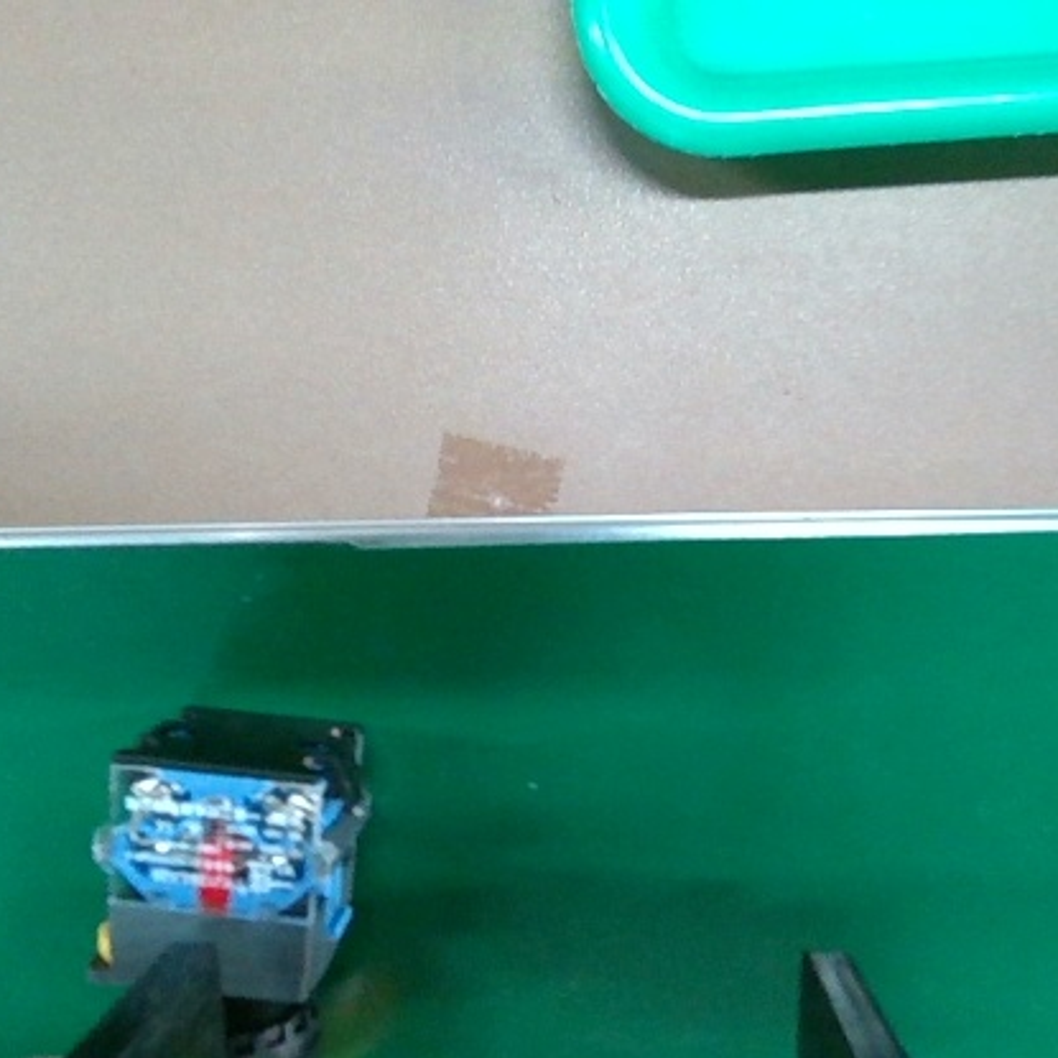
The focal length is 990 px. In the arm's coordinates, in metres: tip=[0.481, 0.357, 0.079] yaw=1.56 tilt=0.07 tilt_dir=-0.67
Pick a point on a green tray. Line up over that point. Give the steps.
Green tray: at (722, 77)
Where the gripper would land: (529, 924)
Offset right in the image ≈ 0.038 m
Offset up in the image ≈ 0.163 m
Image right, in the arm's axes = (cos(yaw), sin(yaw)) = (cos(1.56), sin(1.56)) = (0.011, 1.000)
Image up, in the arm's axes = (-sin(yaw), cos(yaw)) = (-1.000, 0.011)
Move = offset right · image right + offset up · image up = 0.038 · (0.011, 1.000) + 0.163 · (-1.000, 0.011) = (-0.163, 0.040) m
Target = tip + move = (0.481, 0.357) + (-0.163, 0.040) = (0.318, 0.397) m
Distance to move = √((-0.163)² + 0.040²) = 0.168 m
Lined up already (within 0.02 m)? 0.168 ≥ 0.02, so no
